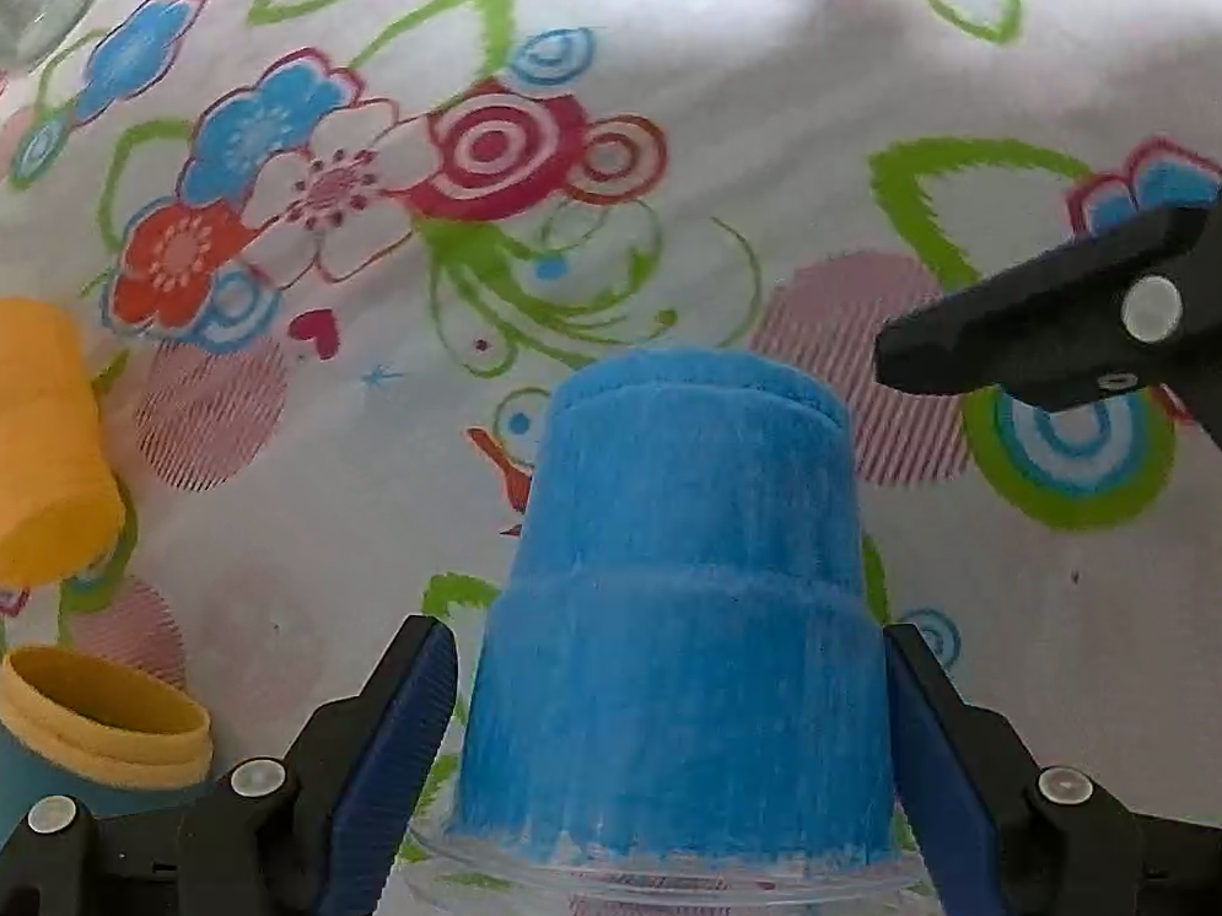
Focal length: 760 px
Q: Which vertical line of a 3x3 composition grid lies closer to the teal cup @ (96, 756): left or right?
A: Left
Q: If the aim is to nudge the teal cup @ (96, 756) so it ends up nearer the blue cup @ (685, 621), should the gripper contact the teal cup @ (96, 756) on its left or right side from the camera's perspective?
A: Left
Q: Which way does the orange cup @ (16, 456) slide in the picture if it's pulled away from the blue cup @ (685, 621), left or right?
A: Left
